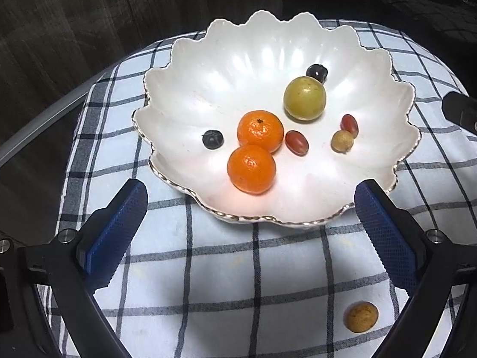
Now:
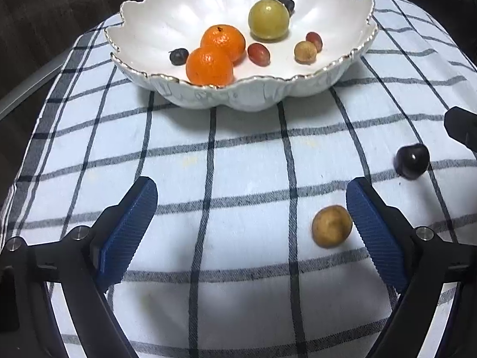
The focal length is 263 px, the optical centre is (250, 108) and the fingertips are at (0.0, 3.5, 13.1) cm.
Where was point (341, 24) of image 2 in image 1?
[377, 103]
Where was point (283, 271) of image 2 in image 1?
[322, 350]
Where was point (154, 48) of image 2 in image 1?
[184, 126]
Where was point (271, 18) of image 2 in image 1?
[309, 101]
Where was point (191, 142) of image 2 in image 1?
[236, 241]
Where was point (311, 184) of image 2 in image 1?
[346, 280]
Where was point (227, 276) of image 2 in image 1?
[279, 357]
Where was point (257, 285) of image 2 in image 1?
out of view
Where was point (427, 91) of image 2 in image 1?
[448, 177]
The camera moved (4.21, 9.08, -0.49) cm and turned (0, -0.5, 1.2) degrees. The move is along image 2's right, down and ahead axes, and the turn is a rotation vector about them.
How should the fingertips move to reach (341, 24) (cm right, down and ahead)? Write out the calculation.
In image 1: (377, 103)
Lens distortion: too large to triangulate
Estimated depth ≈ 28.2 cm
Right of the camera ≈ 10.5 cm
Down from the camera ≈ -9.8 cm
From the fingertips = (right, down, depth) - fingertips = (10.5, -9.8, 28.2) - (0.0, 3.5, 13.1) = (10.5, -13.3, 15.1) cm
Is that point where the fingertips would close? no
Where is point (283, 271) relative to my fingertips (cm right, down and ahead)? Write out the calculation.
In image 1: (322, 350)
Lens distortion: too large to triangulate
Estimated depth ≈ 14.2 cm
Right of the camera ≈ 2.1 cm
Down from the camera ≈ 10.3 cm
From the fingertips = (right, down, depth) - fingertips = (2.1, 10.3, 14.2) - (0.0, 3.5, 13.1) = (2.1, 6.8, 1.1) cm
Is that point where the fingertips would close? no
